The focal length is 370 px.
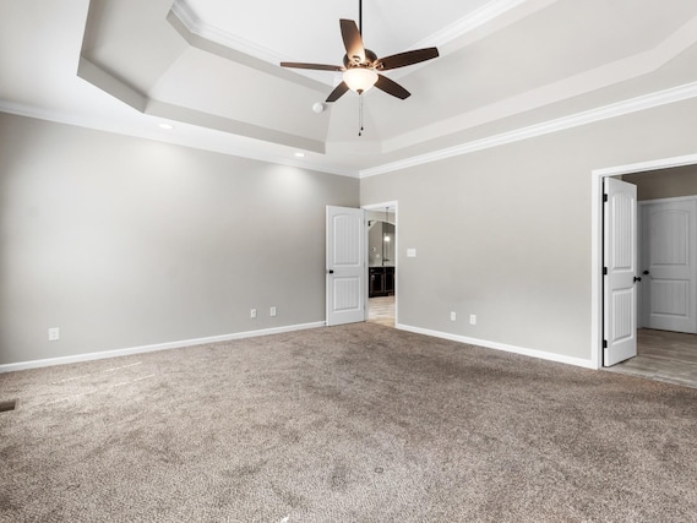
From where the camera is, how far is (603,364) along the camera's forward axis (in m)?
3.86

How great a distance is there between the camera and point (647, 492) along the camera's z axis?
1819 millimetres

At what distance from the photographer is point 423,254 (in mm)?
5557

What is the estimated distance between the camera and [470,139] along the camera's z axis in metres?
4.69

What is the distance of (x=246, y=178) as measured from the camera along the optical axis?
206 inches

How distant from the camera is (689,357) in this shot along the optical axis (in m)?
4.24

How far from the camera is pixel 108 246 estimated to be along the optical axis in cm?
418

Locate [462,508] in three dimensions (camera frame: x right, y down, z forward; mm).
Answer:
(530, 1151, 1709)

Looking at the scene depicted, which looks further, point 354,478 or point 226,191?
point 226,191

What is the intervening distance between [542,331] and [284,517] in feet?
11.9

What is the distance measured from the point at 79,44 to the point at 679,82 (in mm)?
4863

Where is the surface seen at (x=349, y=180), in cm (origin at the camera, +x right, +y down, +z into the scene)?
(2, -142, 644)

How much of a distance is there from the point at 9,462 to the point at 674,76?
5484 mm

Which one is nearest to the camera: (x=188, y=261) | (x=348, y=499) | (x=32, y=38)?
(x=348, y=499)

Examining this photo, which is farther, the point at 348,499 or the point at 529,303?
the point at 529,303

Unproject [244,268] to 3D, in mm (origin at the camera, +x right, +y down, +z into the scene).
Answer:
(-1481, 104, 5233)

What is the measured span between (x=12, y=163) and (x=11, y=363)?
2.00 meters

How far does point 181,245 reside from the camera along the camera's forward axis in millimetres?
4691

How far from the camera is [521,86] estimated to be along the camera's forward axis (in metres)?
3.66

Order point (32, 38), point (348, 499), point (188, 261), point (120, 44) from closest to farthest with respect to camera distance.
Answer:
point (348, 499)
point (32, 38)
point (120, 44)
point (188, 261)

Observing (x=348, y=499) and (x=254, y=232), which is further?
(x=254, y=232)

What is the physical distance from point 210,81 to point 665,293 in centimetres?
720

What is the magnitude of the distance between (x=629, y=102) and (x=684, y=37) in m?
0.86
